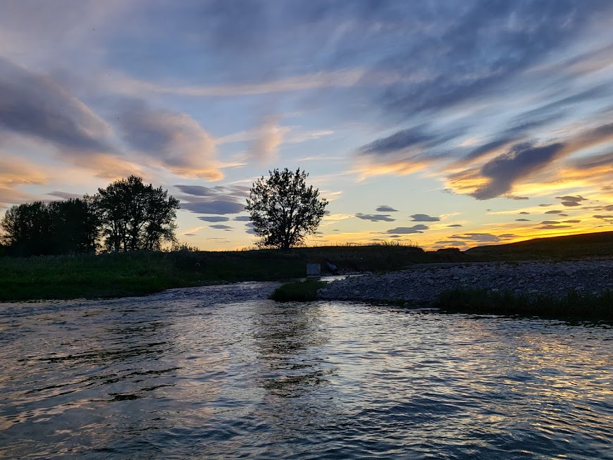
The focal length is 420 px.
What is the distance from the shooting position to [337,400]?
360 inches

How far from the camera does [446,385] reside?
9.96m

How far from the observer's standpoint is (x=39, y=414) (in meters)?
8.35

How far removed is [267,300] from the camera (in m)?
33.0

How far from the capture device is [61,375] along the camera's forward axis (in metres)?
11.3

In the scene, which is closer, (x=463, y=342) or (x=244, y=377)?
(x=244, y=377)

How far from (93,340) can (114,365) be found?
491cm

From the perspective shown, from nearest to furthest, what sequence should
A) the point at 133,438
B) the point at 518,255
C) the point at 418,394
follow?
1. the point at 133,438
2. the point at 418,394
3. the point at 518,255

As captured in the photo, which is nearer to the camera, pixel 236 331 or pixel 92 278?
pixel 236 331

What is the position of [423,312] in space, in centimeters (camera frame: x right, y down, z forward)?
(645, 457, 2348)

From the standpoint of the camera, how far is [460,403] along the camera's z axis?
8762 millimetres

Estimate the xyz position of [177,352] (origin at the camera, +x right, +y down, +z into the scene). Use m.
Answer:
(-4.44, 4.21, 14.30)

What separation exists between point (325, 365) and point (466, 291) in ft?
51.7

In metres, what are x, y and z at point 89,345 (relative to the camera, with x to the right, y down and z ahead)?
(-8.18, 4.38, 15.64)

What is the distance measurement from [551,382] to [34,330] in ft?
67.0

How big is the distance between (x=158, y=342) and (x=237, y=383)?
281 inches

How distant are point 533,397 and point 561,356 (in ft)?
14.6

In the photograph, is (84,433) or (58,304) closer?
(84,433)

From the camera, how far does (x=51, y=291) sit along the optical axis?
1397 inches

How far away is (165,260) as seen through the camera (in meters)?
56.4

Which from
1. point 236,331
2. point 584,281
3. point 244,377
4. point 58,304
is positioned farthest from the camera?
point 58,304

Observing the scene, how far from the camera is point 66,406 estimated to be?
8.91m

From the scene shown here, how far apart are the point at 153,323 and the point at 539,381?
17.3 metres
